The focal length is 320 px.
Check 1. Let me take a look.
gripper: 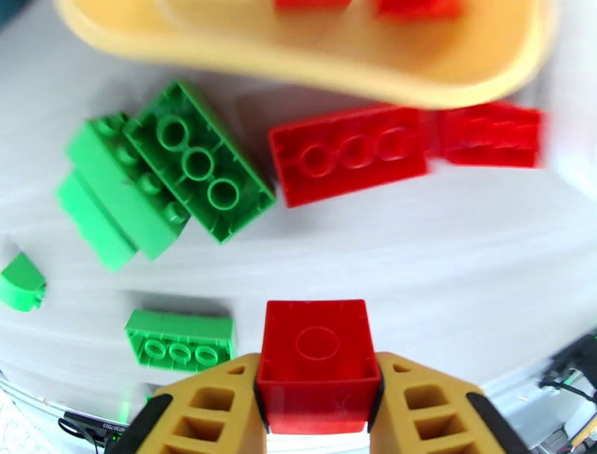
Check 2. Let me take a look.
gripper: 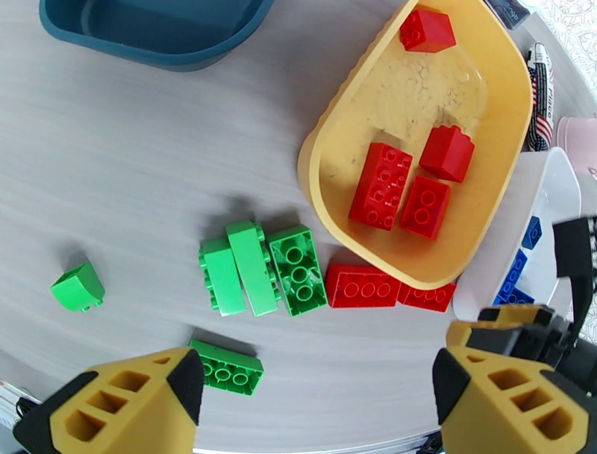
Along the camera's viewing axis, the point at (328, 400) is 29.5 cm out.
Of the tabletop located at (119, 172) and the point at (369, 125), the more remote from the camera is the point at (369, 125).
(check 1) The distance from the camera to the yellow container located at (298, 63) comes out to 6.7 cm.
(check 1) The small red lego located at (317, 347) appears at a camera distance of 8.1 cm.
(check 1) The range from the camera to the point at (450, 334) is 19.9 cm.
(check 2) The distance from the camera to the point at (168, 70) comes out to 18.9 cm.
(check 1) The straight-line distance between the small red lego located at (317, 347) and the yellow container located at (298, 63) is 7.2 cm.
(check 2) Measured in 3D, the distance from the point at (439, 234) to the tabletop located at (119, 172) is 26.7 cm.
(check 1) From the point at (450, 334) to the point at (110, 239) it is 21.9 cm.
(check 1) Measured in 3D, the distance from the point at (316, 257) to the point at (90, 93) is 14.6 cm.
